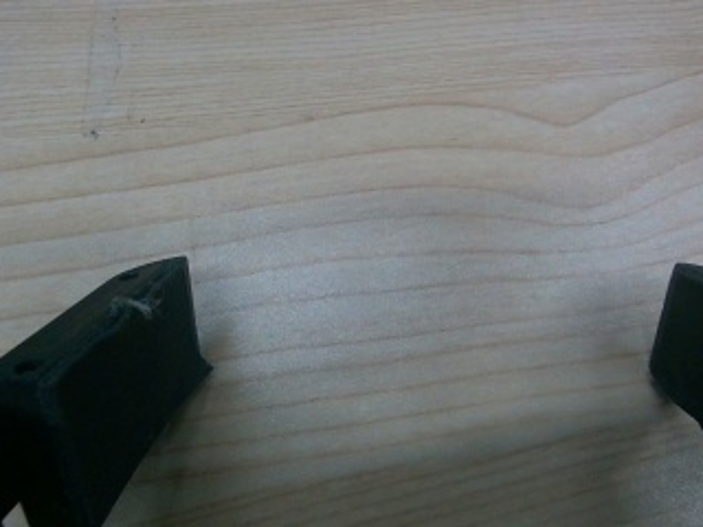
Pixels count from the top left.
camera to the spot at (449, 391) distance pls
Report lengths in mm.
91 millimetres
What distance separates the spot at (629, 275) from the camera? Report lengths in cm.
10.0 centimetres
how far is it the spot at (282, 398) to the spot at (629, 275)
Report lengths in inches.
3.1 inches
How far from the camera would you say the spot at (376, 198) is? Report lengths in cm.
11.0 centimetres
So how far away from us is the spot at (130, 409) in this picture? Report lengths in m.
0.068 metres
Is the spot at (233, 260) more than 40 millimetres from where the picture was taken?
yep
